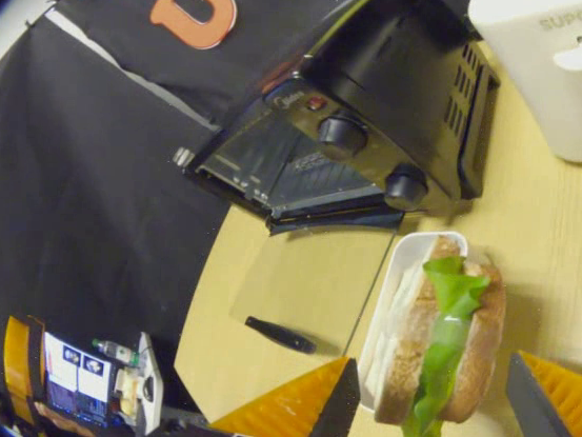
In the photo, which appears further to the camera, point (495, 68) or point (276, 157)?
point (276, 157)

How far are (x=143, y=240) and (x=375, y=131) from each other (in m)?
1.208

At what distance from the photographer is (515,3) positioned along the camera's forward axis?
0.385ft

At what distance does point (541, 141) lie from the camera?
0.231 metres

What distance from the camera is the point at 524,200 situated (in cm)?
22.1

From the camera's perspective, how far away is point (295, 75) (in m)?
0.199

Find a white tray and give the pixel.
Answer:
(398, 285)

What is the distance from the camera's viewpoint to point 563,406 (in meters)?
0.063

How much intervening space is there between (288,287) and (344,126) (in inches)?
11.55

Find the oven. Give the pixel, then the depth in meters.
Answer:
[382,96], 0.219 meters

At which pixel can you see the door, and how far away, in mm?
(308, 280), 417 mm

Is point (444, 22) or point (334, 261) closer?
point (444, 22)

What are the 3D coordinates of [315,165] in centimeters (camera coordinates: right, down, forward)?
(3.0, -8.0, 45.2)

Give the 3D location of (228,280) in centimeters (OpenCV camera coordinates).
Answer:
(-13.4, 13.9, 68.3)

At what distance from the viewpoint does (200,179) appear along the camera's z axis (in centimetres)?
48.4

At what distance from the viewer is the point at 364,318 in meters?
0.299

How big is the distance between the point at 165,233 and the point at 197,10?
87.1 centimetres

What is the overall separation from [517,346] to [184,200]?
49.56 inches

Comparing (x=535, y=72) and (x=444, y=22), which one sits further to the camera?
(x=444, y=22)

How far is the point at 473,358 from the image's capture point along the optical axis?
10.1 centimetres
